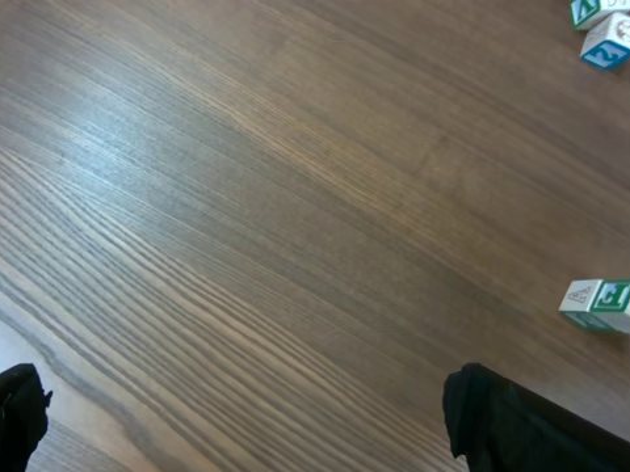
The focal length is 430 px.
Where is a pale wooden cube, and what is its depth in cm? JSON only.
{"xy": [620, 306], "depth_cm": 30.8}
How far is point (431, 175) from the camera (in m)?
0.37
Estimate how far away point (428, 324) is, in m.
0.35
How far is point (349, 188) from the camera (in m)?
0.36
